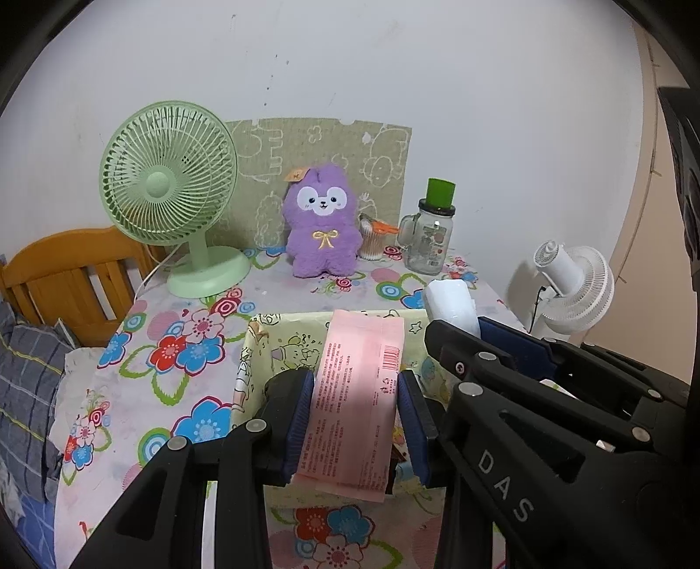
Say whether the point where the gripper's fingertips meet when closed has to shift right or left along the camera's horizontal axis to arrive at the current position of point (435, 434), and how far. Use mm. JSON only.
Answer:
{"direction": "right", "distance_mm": 23}

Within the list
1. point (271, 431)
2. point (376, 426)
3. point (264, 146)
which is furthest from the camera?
point (264, 146)

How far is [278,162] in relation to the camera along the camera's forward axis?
0.472 meters

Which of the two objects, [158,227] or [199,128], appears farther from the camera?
[158,227]

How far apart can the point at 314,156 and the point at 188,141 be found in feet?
0.941

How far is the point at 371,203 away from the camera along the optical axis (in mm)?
564

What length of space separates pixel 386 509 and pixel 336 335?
0.179 metres

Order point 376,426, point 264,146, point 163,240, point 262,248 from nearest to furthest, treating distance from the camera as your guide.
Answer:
point 376,426 → point 163,240 → point 264,146 → point 262,248

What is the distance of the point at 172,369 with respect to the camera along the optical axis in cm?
28.6

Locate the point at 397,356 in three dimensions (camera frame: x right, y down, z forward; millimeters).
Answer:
(21, 24, 125)

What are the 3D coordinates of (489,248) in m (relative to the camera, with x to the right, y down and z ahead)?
(0.390, -0.164, 0.690)

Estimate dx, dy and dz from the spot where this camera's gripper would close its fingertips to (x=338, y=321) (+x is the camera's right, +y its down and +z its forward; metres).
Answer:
(-0.007, -0.026, 0.009)

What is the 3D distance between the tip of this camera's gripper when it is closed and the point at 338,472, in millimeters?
48

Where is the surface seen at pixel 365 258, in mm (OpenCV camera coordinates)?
(25, -98, 556)

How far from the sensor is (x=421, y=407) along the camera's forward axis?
84mm

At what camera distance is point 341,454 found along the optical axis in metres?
0.100

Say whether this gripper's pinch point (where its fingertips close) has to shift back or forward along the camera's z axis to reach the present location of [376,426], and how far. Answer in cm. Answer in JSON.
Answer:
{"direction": "back", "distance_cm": 2.5}

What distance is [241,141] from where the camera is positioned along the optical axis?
0.427 m

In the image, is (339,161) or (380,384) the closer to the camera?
(380,384)

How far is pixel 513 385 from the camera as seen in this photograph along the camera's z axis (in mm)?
66

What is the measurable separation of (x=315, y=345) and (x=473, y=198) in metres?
0.567

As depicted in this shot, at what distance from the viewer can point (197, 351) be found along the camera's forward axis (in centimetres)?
31.5

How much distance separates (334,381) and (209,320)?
0.327 m

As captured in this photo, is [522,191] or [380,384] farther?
[522,191]

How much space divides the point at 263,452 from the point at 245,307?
366 mm

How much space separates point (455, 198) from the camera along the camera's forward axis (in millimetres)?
584

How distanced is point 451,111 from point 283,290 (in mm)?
523
